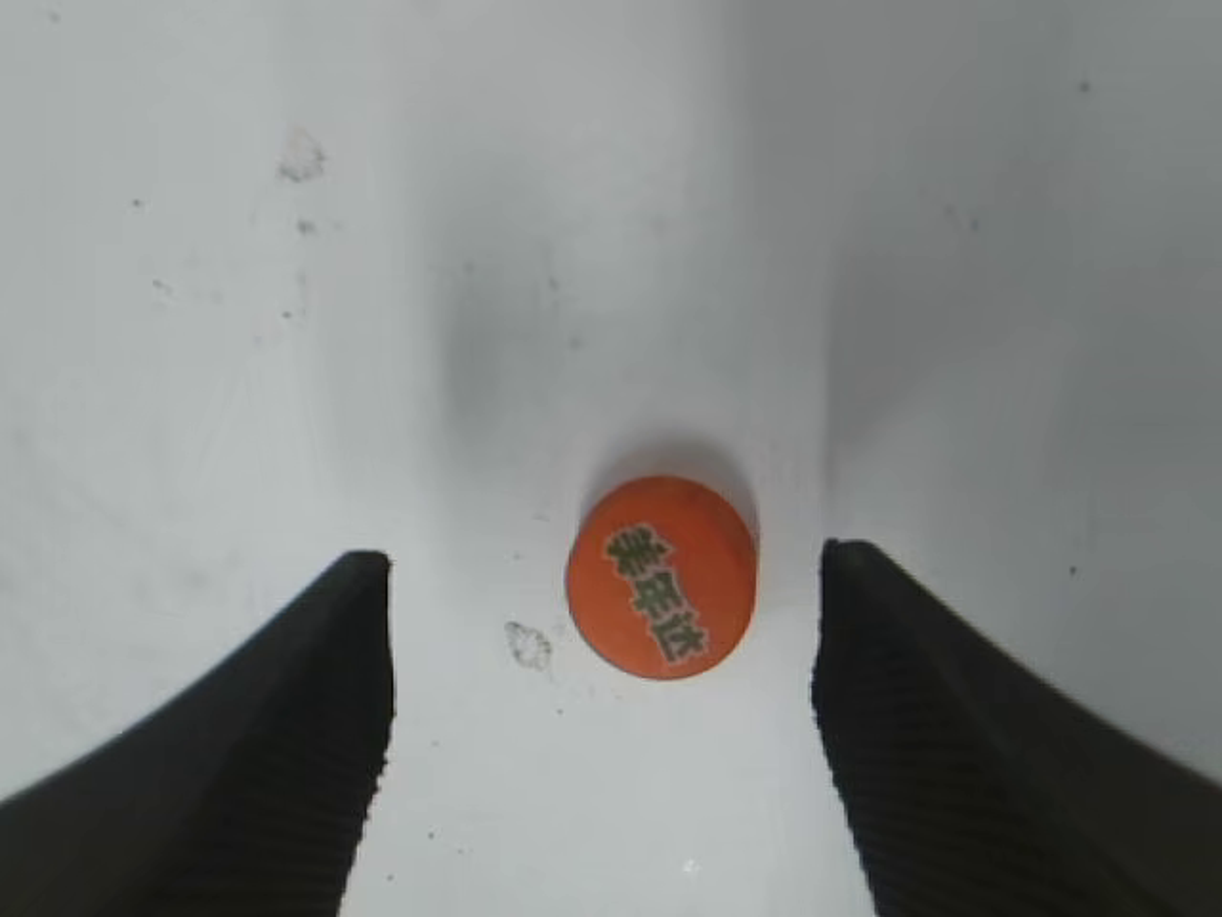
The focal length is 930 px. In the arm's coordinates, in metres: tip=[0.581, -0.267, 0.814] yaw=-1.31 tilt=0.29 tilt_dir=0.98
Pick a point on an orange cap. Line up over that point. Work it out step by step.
Orange cap: pixel (663, 553)
Going straight down, the gripper lands at: (625, 573)
Offset right in the image ≈ 0.005 m
Offset up in the image ≈ 0.004 m
Image right, in the arm's axes = (cos(yaw), sin(yaw)) = (cos(-1.31), sin(-1.31)) = (0.258, -0.966)
Image up, in the arm's axes = (-sin(yaw), cos(yaw)) = (0.966, 0.258)
Move = offset right × image right + offset up × image up = 0.005 × (0.258, -0.966) + 0.004 × (0.966, 0.258) = (0.005, -0.004) m
New position = tip + move = (0.581, -0.267) + (0.005, -0.004) = (0.586, -0.271) m
Distance to move = √(0.005² + (-0.004)²) = 0.006 m
Lined up before moving (within 0.02 m)? 0.006 < 0.02, so yes
